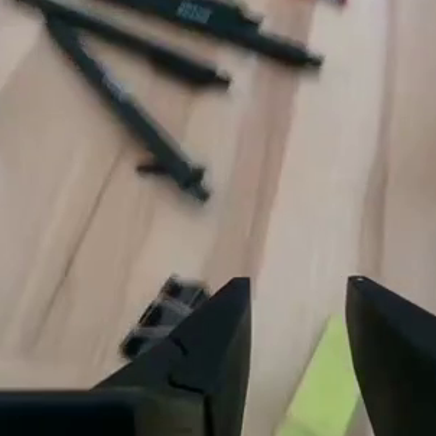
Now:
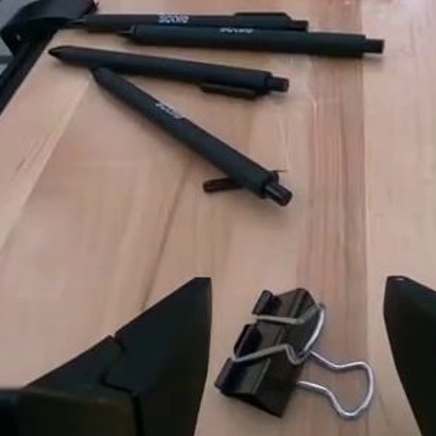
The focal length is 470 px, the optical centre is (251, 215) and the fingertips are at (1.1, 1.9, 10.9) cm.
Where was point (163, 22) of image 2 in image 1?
out of view
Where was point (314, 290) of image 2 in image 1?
[213, 282]
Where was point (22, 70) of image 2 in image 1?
out of view
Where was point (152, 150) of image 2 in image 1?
[93, 117]
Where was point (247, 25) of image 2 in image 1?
[205, 6]
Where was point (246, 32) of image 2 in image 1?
[202, 16]
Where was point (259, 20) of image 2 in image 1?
[217, 4]
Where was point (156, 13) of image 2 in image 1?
out of view
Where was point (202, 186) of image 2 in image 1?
[135, 168]
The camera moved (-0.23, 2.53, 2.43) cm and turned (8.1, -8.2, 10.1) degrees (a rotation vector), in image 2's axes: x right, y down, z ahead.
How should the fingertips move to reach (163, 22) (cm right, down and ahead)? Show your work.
In image 1: out of view, so can't triangulate
Estimated depth ~ 25.2 cm
Right of the camera = (x - centre x) * depth / focal length = (163 - 251) * 25.2 / 470 = -4.7 cm
Down from the camera = (y - centre y) * depth / focal length = (22 - 215) * 25.2 / 470 = -10.3 cm
Offset = (right, down, depth) - fingertips = (-4.7, -10.3, 25.2) - (1.1, 1.9, 10.9) = (-5.8, -12.2, 14.3) cm
If I closed now, would that point be between the fingertips? no
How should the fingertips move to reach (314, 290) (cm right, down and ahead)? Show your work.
In image 1: (213, 282)
Lens distortion: small
With the camera's turn undone = (213, 282) rotated by (-8.1, 8.2, -10.1) degrees = (299, 351)
Parallax in y = 351 - 290 = 61 px
Pixels from centre = 351 - 215 = 136 px
Depth = (focal length * move down - pixels from centre * move ahead) / parallax = (470 * 2.53 - 136 * 2.43) / 61 = (1189.1 - 330.48) / 61 = 858.62 / 61 = 14.1 cm
Right of the camera = (x - centre x) * depth / focal length = (314 - 251) * 14.1 / 470 = 1.9 cm
Down from the camera = (y - centre y) * depth / focal length = (290 - 215) * 14.1 / 470 = 2.2 cm
Offset = (right, down, depth) - fingertips = (1.9, 2.2, 14.1) - (1.1, 1.9, 10.9) = (0.8, 0.3, 3.2) cm
If I closed now, would that point be between the fingertips? no
